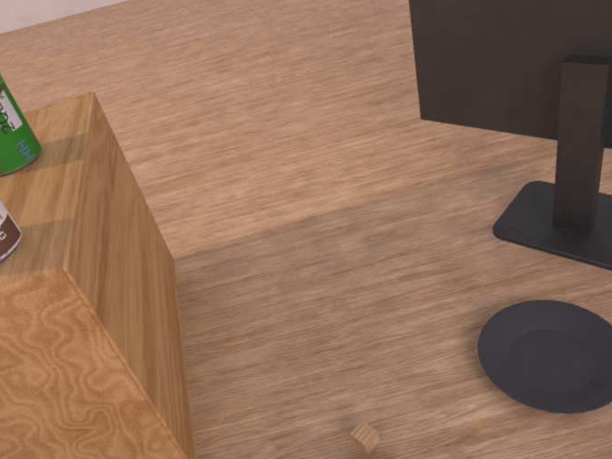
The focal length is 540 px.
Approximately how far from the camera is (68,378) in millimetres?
517

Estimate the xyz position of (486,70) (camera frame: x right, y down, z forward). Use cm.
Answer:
(26.8, -23.6, 79.3)

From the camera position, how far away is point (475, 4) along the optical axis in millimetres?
746

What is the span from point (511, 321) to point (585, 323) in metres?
0.089

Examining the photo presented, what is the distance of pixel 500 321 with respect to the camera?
2.353ft

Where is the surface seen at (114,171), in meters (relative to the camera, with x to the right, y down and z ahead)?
(-0.271, -0.082, 0.766)

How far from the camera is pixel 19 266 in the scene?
475mm

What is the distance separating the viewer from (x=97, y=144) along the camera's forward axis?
723mm

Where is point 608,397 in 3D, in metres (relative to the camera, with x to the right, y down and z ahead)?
(0.337, 0.186, 0.600)

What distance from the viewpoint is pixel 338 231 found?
97.3 cm

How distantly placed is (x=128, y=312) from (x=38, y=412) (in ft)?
0.415

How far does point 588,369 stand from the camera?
25.51 inches

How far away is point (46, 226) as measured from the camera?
520mm

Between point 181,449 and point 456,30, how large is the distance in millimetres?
674

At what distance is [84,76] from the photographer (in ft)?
6.876

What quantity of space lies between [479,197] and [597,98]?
0.995 ft
